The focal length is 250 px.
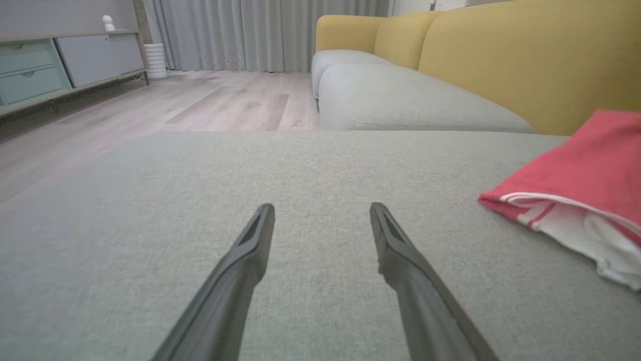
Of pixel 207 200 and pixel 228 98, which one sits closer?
pixel 207 200

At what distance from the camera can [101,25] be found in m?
2.193

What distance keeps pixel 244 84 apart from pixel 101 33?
1.218 metres

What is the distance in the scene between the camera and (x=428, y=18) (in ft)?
4.766

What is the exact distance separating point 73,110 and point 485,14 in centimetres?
268.6

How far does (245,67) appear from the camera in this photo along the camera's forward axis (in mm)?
3481

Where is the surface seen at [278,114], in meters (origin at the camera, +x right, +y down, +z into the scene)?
(-0.304, -0.564, 1.773)

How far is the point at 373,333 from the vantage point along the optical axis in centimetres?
14.9

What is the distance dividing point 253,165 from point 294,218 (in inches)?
4.62

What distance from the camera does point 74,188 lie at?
0.900ft

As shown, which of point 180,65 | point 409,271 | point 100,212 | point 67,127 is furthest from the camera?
point 180,65

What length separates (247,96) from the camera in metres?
2.212

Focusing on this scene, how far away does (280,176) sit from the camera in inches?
11.09

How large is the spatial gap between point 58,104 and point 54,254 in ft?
8.877

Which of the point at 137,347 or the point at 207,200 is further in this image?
the point at 207,200

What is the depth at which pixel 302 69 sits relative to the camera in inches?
139.21

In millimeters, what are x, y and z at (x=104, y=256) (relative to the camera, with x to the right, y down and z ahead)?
(-172, 52, 187)

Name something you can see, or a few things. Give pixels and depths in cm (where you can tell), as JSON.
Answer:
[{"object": "garment", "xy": [576, 170]}, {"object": "low cabinet", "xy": [60, 64], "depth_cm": 152.7}, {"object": "yellow backrest", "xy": [526, 60], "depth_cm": 73.6}]
